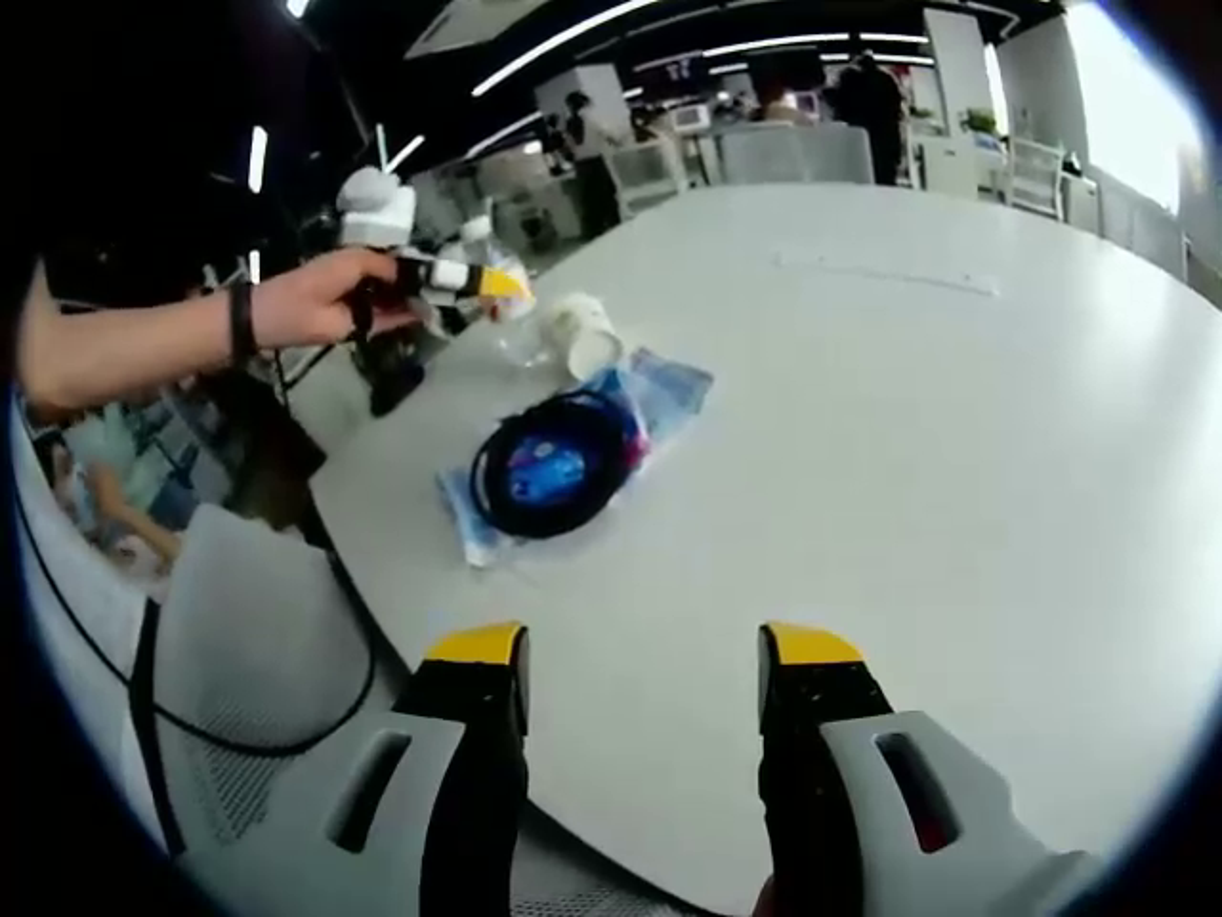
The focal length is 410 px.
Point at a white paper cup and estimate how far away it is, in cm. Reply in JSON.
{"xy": [583, 335], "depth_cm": 34.2}
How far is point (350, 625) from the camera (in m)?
0.253
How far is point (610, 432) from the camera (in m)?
0.281
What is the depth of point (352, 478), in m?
0.410
